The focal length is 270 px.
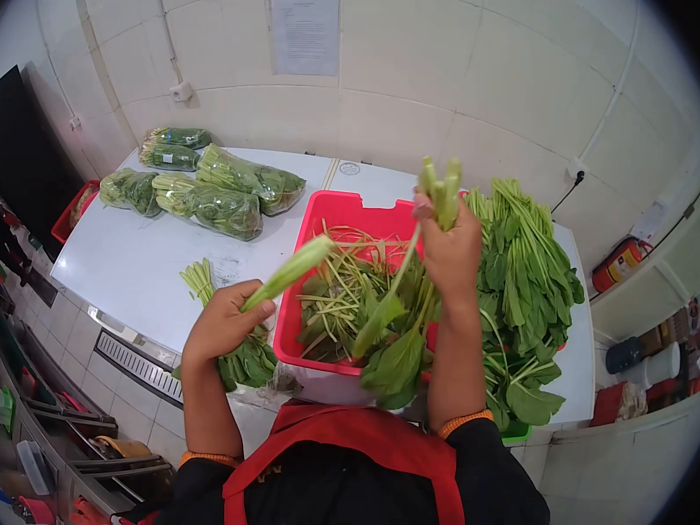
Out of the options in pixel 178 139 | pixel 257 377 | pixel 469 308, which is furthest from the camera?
pixel 178 139

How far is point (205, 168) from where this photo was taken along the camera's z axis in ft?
2.624

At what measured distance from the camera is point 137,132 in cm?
94.9

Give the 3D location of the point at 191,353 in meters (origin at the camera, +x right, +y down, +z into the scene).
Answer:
(-0.199, 0.116, 0.285)

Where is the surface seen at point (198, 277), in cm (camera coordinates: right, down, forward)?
(-42.6, 4.2, 67.5)

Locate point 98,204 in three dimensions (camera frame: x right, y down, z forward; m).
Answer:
(-1.166, -0.279, 0.828)

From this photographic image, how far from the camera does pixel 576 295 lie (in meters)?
0.513

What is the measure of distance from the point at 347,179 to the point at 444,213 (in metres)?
0.769

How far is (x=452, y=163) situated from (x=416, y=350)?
30.0 centimetres

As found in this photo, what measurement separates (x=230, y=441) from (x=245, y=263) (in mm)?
515

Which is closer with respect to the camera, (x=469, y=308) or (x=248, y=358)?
(x=469, y=308)

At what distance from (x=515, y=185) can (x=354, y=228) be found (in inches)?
19.51

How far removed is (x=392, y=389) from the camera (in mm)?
444

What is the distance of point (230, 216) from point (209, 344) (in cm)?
50.1

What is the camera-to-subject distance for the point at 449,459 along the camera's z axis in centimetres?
23.6

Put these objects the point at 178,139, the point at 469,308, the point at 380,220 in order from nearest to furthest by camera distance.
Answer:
the point at 469,308, the point at 380,220, the point at 178,139

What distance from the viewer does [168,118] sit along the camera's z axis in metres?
0.932

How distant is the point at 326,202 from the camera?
2.321 feet

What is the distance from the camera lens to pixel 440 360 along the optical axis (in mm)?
341

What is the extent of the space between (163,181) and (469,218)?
898mm

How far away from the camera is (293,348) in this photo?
59.8 centimetres
